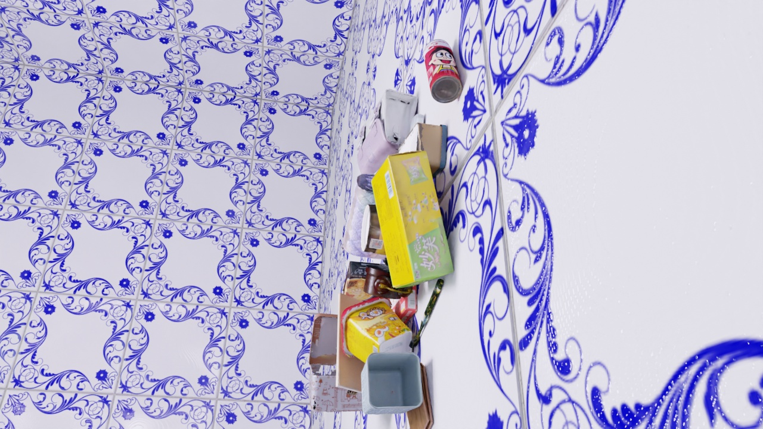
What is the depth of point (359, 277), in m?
1.250
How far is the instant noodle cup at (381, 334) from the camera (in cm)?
106.1
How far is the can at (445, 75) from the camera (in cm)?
96.4
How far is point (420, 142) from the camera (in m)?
1.013
